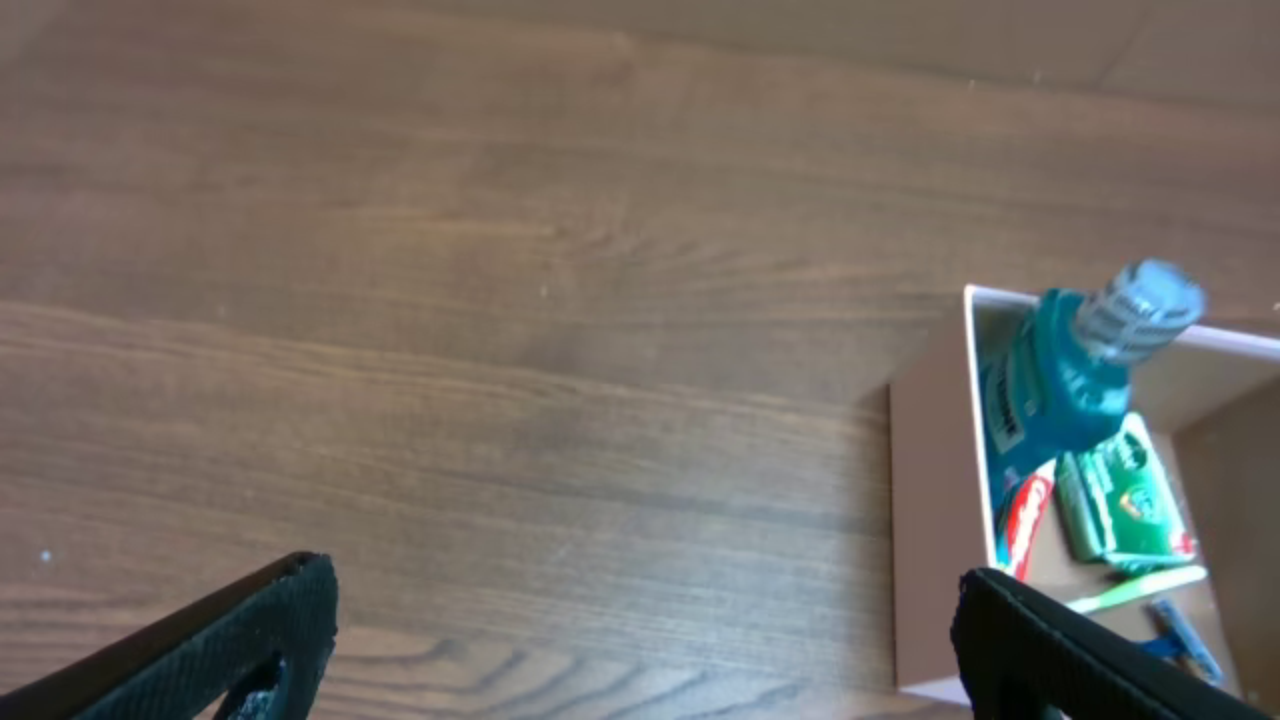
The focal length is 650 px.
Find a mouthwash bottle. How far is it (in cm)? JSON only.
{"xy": [1055, 379], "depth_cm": 27.9}
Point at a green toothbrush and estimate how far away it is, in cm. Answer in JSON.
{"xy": [1163, 581], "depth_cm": 36.3}
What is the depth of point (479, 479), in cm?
37.0
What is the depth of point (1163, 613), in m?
0.353
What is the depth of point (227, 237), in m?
0.447
